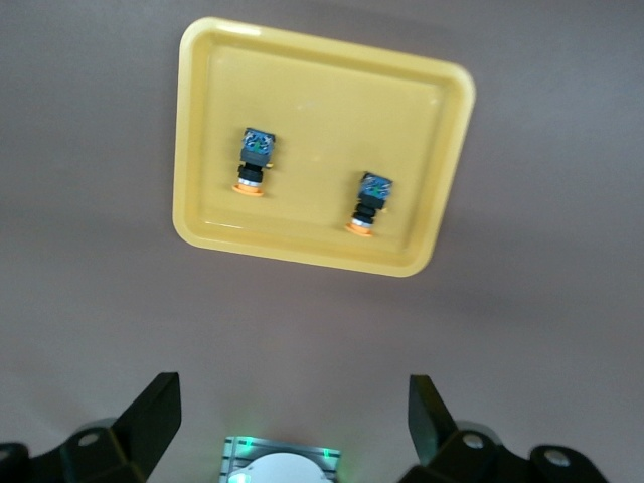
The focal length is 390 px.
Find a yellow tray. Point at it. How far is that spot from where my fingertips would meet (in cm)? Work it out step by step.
Where the fingertips would meet: pixel (298, 384), depth ≈ 16.4 cm
Yellow tray: pixel (349, 110), depth ≈ 46.9 cm
Ahead = object depth - fingertip depth = 46.9 - 16.4 = 30.5 cm
Right of the fingertips ≈ 4.1 cm
Down from the fingertips ≈ -22.0 cm
Distance = √(ahead² + right² + down²) = √(30.5² + 4.1² + (-22.0)²) = 37.8 cm
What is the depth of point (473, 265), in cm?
54.2
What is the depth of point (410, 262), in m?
0.518
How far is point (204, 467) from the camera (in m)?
0.664
